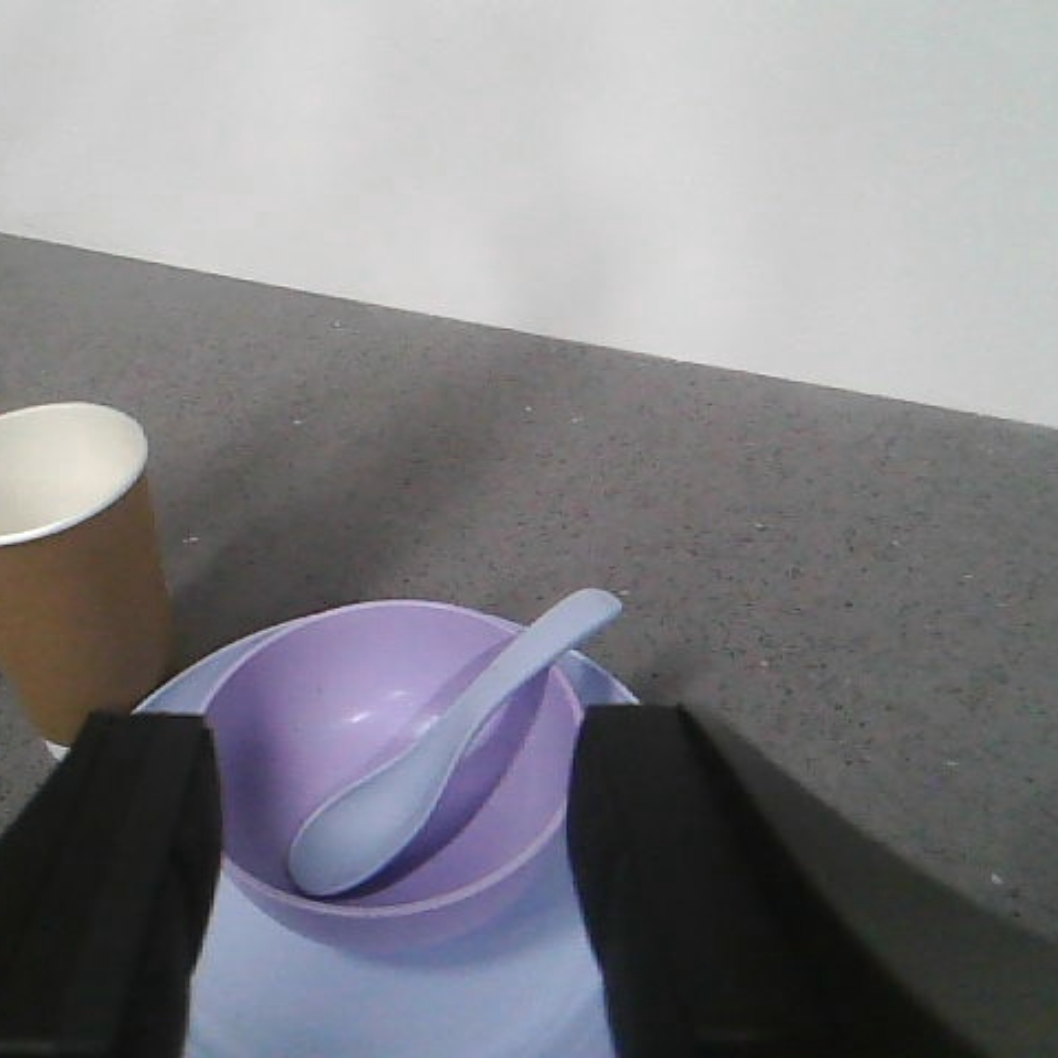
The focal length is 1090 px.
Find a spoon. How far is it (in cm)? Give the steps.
Location: (366, 821)
Opposite edges: (297, 882), (620, 605)
Size in pixels = sqrt((620 - 297)^2 + (882 - 605)^2) = 426 px
Physical size ≈ 14.7 cm
Distance from the camera = focal length * physical size / size in pixels = 1090 * 14.7 / 426 = 37.6 cm
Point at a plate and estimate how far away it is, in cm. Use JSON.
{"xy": [510, 990], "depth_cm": 34.7}
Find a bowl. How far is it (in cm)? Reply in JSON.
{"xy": [342, 688], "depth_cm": 42.4}
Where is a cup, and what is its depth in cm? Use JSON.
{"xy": [29, 505], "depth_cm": 44.0}
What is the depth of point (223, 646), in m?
0.501
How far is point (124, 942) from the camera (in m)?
0.080
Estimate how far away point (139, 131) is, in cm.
82.9
